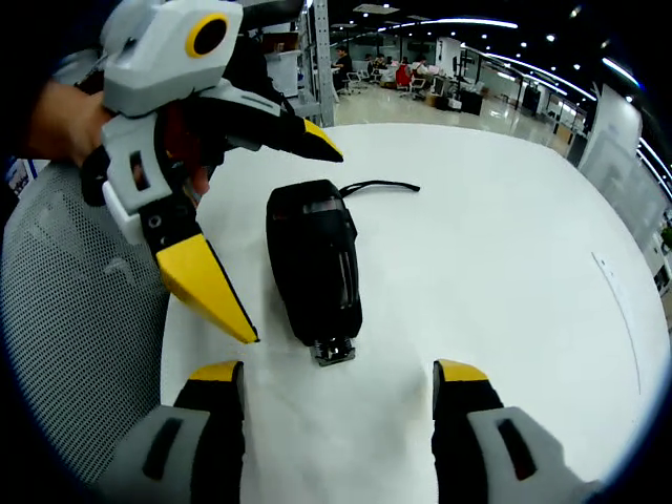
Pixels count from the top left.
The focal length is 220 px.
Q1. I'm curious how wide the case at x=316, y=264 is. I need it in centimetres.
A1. Somewhere near 4.4 centimetres.

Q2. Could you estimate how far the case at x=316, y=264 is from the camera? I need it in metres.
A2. Roughly 0.108 metres from the viewpoint.

